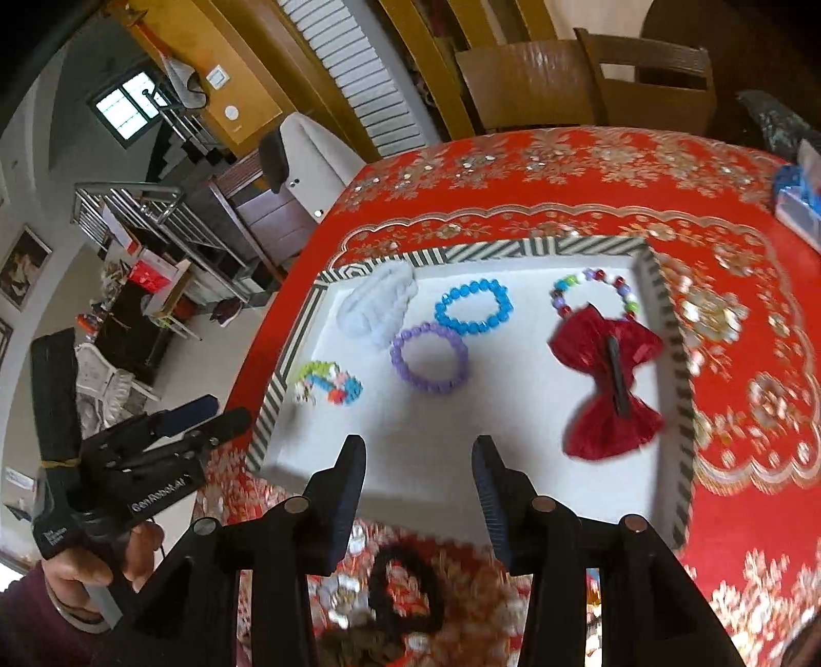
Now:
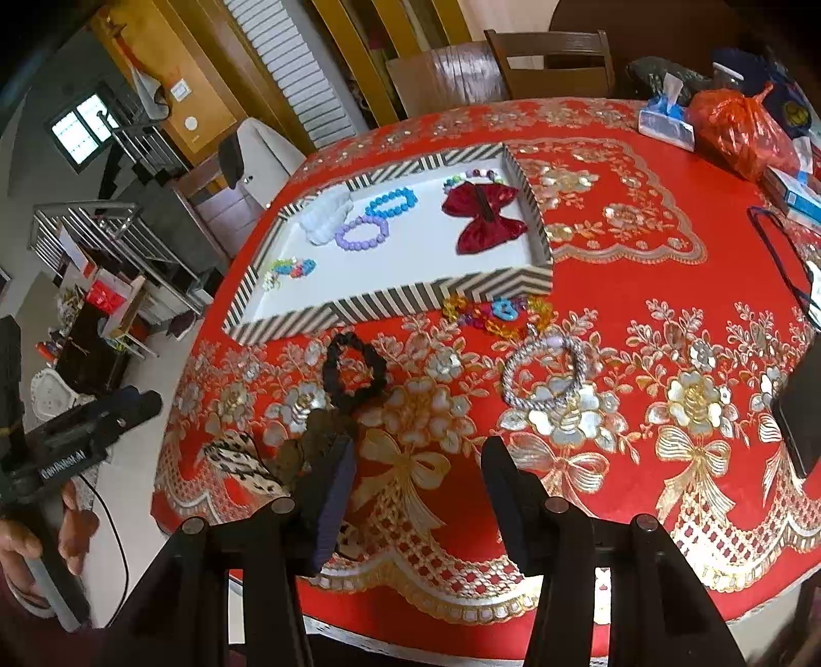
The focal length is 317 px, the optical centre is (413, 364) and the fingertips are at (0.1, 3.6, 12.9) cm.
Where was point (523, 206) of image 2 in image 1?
[663, 370]
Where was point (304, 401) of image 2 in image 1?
[345, 595]
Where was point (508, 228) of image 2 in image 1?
[642, 424]
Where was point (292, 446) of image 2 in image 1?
[333, 650]
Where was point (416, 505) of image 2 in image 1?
out of view
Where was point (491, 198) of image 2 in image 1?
[624, 356]
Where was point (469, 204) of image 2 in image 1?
[591, 356]
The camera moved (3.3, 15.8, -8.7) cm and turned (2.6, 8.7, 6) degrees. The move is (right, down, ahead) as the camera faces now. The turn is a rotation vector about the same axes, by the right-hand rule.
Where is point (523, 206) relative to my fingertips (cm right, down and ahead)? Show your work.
Match in image 1: (663, 370)
Lens distortion: too large to triangulate
Estimated depth ≈ 27.5 cm
Right of the camera ≈ 11.0 cm
Down from the camera ≈ -15.8 cm
Offset = (right, down, depth) − fingertips = (11.0, -15.8, 27.5) − (0.1, 3.6, 12.9) = (10.9, -19.4, 14.6) cm
If I closed now, would that point be between the fingertips? no
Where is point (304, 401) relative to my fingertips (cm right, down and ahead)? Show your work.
Match in image 1: (345, 595)
Lens distortion: too large to triangulate
Estimated depth ≈ 26.1 cm
Right of the camera ≈ -9.5 cm
Down from the camera ≈ 3.2 cm
Offset = (right, down, depth) − fingertips = (-9.5, 3.2, 26.1) − (0.1, 3.6, 12.9) = (-9.6, -0.4, 13.2) cm
If I closed now, would that point be between the fingertips? no
